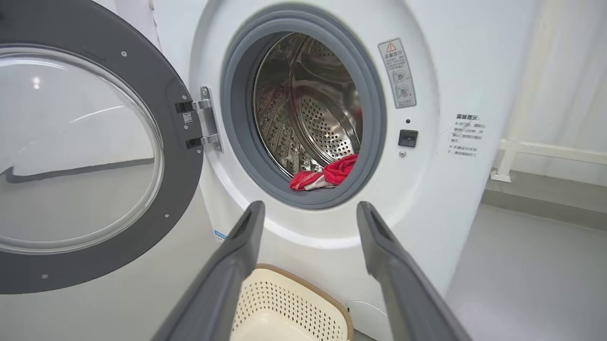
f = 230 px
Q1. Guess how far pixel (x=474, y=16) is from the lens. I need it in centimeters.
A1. I'd estimate 21.4 cm.

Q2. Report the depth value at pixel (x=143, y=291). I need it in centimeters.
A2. I'd say 65.1 cm.

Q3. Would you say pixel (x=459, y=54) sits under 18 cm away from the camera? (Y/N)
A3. N

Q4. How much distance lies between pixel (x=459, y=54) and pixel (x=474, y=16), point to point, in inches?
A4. About 1.3 in, straight-line.

